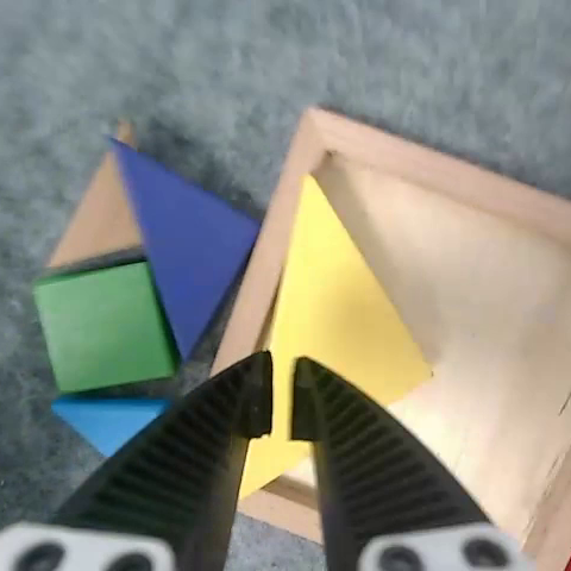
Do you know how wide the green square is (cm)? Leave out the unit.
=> 3.8
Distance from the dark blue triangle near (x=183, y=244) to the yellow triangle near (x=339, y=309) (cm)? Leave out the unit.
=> 5.0
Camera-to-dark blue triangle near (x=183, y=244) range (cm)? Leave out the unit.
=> 16.1
